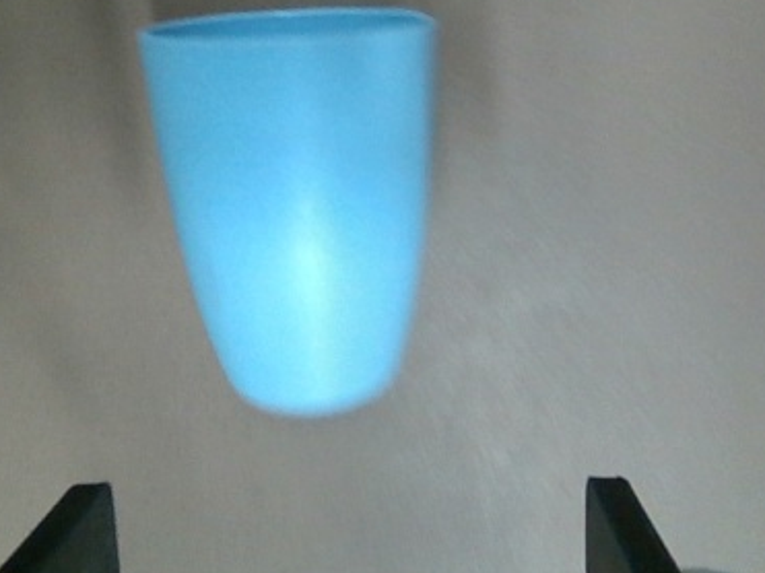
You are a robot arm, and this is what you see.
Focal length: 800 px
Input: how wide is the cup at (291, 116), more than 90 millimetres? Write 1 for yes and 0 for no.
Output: 0
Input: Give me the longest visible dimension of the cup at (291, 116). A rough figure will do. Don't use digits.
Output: One hundred twelve millimetres.
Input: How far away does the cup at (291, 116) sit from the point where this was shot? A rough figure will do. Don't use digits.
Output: One hundred seventy-nine millimetres.
